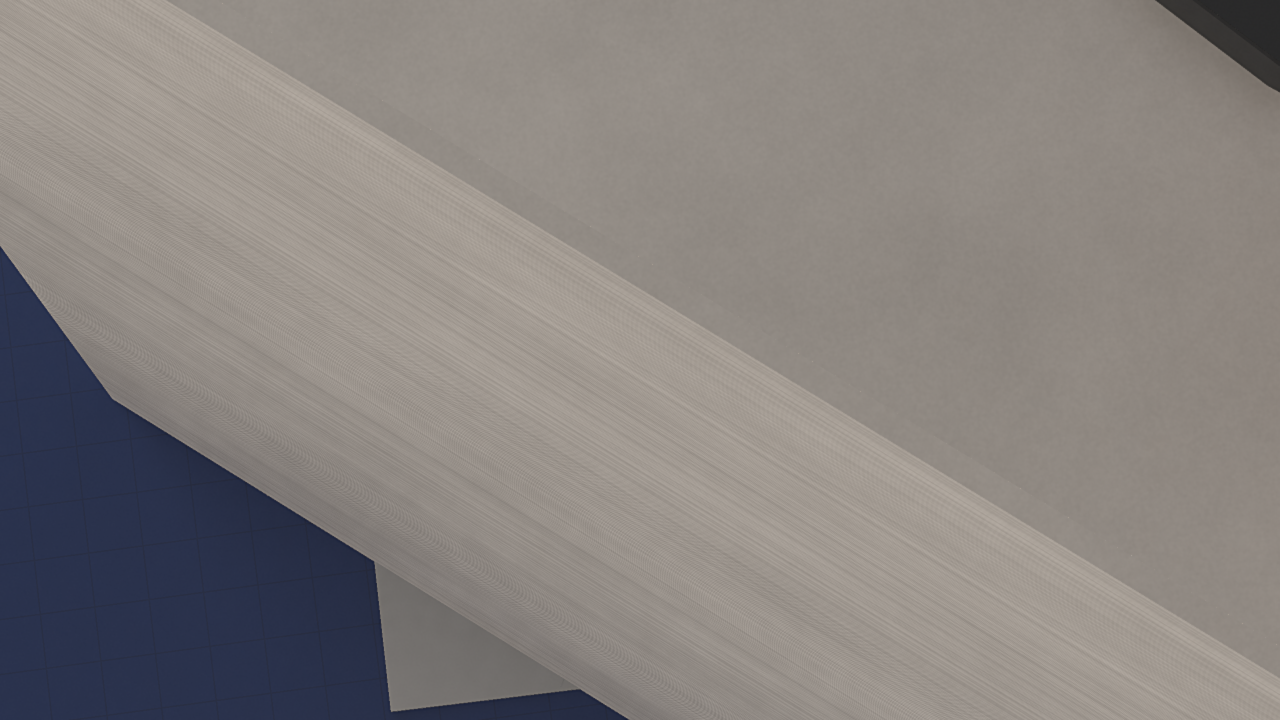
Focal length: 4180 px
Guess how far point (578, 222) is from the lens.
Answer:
60.9 cm
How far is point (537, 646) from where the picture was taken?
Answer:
123.3 cm
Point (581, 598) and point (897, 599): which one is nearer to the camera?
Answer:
Point (897, 599)
